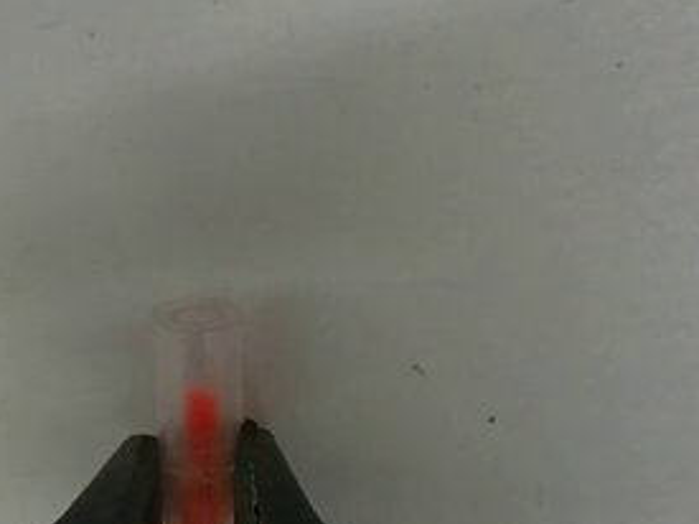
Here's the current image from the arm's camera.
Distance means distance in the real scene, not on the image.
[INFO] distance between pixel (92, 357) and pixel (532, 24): 7.9 centimeters
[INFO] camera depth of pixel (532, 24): 12.6 centimeters
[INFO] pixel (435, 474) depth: 14.5 centimeters
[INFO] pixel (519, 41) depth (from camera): 12.6 centimeters
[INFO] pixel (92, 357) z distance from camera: 15.1 centimeters
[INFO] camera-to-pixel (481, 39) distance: 12.7 centimeters
